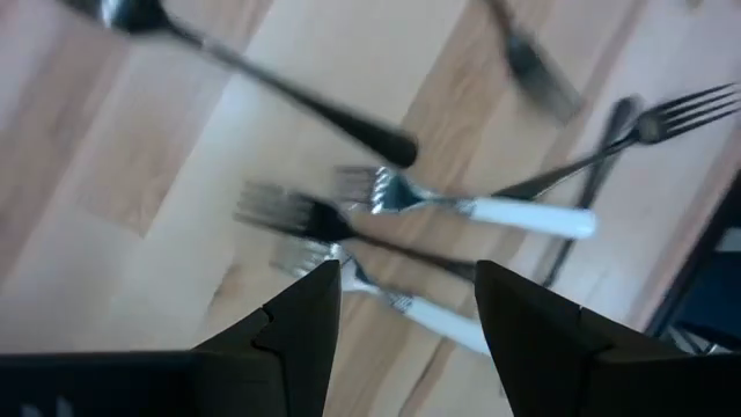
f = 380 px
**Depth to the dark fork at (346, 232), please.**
Depth: 0.207 m.

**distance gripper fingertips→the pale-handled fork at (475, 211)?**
approx 0.119 m

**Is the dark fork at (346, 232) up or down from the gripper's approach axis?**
It's down in the gripper's frame.

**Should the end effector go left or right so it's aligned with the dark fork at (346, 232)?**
Easy: left.

